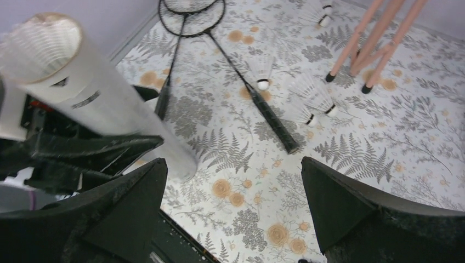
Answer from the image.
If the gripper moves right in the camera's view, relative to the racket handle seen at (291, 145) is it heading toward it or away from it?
toward it
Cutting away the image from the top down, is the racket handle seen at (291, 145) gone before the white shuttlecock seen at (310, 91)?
no
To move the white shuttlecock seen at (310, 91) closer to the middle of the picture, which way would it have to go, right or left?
left
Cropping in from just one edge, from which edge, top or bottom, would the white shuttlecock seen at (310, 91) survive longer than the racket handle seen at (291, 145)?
bottom
